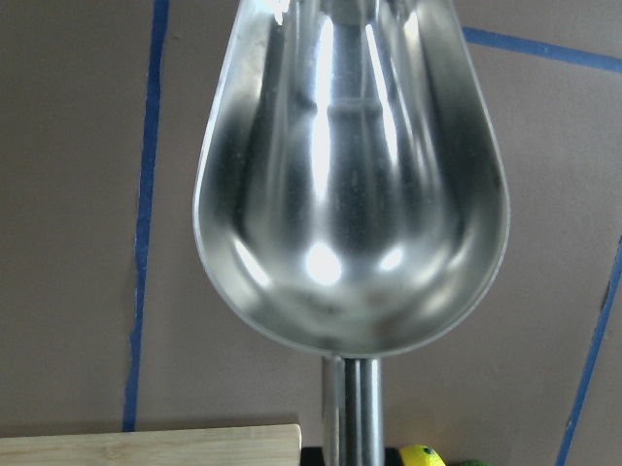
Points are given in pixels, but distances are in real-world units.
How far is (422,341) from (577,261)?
34.2 centimetres

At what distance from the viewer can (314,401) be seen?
38.0 centimetres

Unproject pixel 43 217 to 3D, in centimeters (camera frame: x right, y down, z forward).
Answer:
(-18.9, -1.0, 31.6)

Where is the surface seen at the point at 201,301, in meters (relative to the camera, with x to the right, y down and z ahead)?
(-0.085, 0.054, 0.347)

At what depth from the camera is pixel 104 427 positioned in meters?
0.36

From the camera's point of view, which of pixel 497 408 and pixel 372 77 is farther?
pixel 497 408

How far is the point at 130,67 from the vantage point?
30.3 cm

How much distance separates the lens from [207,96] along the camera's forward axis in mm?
315

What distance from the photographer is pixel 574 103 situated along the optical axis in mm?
357

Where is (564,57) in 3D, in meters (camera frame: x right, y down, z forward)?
(0.195, -0.135, 0.347)

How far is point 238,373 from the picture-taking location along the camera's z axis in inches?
14.36

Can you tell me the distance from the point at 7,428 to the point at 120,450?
0.292ft

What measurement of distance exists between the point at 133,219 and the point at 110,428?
172 millimetres

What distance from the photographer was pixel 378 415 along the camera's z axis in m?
0.10

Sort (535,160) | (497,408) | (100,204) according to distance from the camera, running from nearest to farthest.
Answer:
(100,204)
(535,160)
(497,408)

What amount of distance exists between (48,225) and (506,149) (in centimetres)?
34.9

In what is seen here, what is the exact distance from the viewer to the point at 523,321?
397mm

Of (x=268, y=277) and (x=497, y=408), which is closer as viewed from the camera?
(x=268, y=277)

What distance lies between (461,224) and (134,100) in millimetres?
256

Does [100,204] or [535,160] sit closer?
[100,204]

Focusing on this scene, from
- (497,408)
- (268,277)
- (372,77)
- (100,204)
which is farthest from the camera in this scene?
(497,408)

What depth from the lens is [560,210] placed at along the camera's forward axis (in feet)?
1.24
